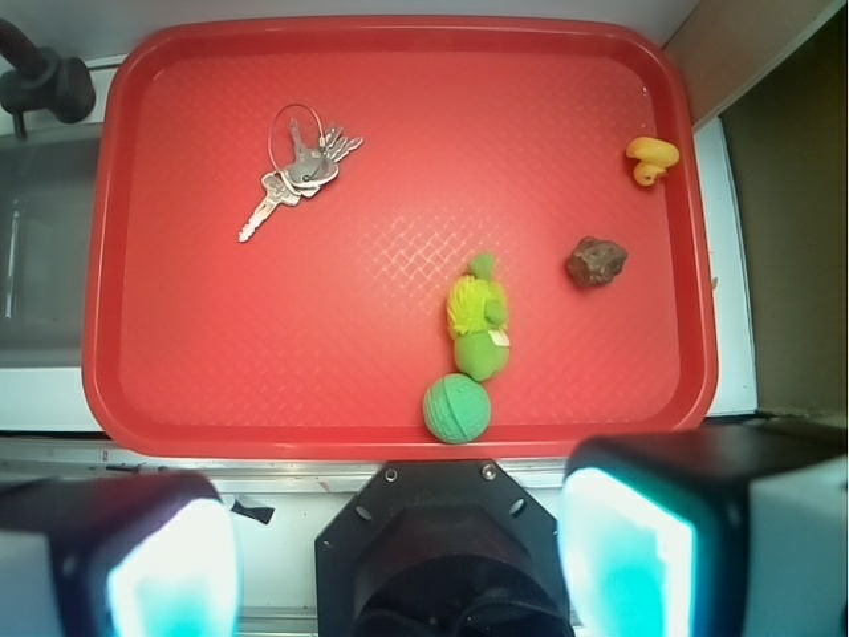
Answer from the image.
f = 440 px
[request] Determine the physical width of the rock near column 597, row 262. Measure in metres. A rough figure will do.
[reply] 0.03 m
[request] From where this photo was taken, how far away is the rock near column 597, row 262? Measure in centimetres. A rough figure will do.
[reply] 26 cm
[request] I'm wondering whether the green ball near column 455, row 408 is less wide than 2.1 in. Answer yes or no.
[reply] yes
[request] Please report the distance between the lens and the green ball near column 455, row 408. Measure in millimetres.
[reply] 251 mm
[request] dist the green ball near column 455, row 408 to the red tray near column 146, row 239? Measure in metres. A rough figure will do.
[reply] 0.23 m
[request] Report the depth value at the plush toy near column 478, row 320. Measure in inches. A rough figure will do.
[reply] 10 in
